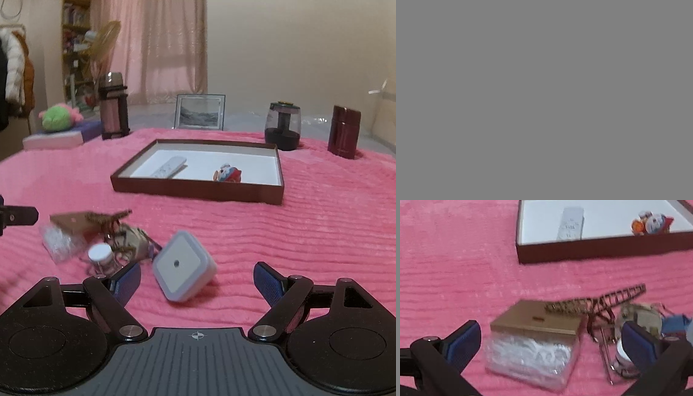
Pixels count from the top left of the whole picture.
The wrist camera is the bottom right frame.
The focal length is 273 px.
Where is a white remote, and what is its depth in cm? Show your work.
Position in the image: (570, 224)
Endpoints: (560, 222), (583, 225)
Apparent span = √((583 - 560)² + (225 - 222)²) = 23 px
Real span ≈ 4.1 cm
Distance = focal length · real span / apparent span = 273 · 4.1 / 23 = 48.7 cm
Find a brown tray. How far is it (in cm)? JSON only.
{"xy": [614, 248], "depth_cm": 41.0}
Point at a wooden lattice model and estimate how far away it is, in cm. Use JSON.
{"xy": [596, 307], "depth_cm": 27.9}
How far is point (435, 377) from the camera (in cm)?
7.0
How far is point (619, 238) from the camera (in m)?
0.402
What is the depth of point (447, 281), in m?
0.377
